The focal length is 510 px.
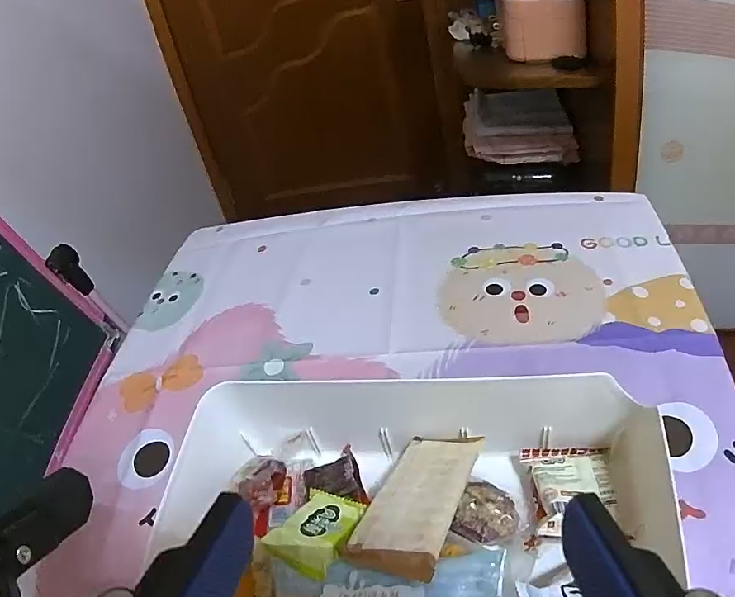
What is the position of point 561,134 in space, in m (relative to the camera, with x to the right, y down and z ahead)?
(0.490, -0.439, 1.192)

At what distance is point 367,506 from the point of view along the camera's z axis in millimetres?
315

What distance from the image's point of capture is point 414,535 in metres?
0.261

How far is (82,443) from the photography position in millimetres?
471

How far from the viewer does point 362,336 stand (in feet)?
1.627

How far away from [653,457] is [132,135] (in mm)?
1536

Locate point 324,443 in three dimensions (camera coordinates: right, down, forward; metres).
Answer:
(-0.033, 0.107, 0.364)

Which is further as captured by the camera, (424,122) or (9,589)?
(424,122)

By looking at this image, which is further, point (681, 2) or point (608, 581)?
point (681, 2)

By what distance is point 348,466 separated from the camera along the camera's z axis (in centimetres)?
35.0

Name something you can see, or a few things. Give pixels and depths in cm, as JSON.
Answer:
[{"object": "tan cracker sleeve", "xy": [419, 501], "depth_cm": 28.9}, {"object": "white bin", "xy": [215, 407], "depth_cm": 35.9}, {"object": "green pack", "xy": [315, 530], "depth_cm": 28.1}]

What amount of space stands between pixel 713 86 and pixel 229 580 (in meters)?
1.105

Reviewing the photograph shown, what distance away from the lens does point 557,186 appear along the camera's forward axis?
1.222 metres

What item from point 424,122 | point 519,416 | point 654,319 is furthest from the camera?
point 424,122

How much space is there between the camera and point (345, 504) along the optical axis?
0.310m

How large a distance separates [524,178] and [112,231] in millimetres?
1116

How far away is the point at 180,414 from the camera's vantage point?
47.0 cm

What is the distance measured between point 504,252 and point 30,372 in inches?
27.77
